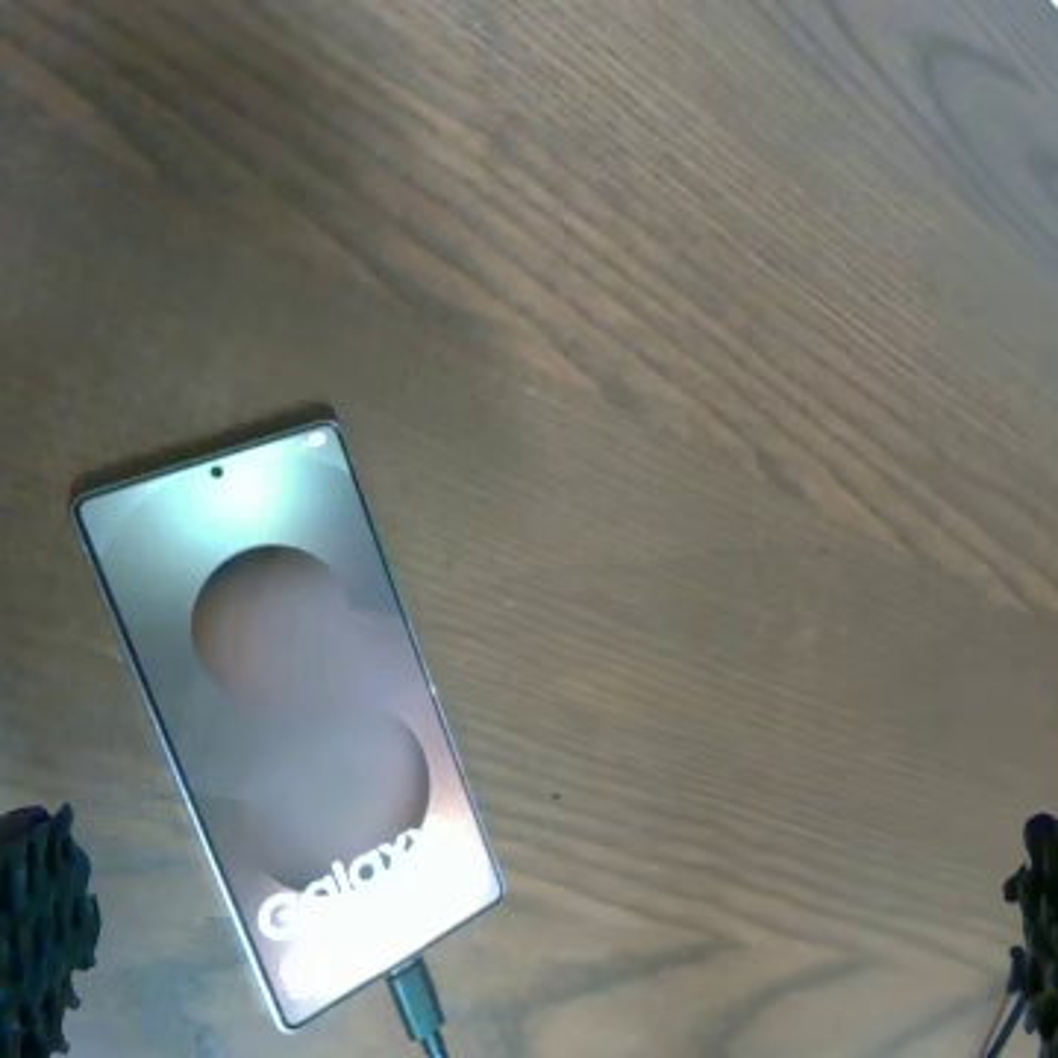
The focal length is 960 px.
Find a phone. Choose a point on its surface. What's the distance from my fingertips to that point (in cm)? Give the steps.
Where the fingertips would meet: pixel (562, 868), depth ≈ 9.5 cm
Phone: pixel (233, 548), depth ≈ 27.0 cm
Ahead = object depth - fingertip depth = 27.0 - 9.5 = 17.5 cm
Right of the fingertips ≈ -9.5 cm
Down from the fingertips ≈ -2.9 cm
Distance = √(ahead² + right² + down²) = √(17.5² + (-9.5)² + (-2.9)²) = 20.1 cm
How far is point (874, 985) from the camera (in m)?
0.417
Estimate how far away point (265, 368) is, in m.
0.287
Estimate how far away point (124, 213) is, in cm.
26.7
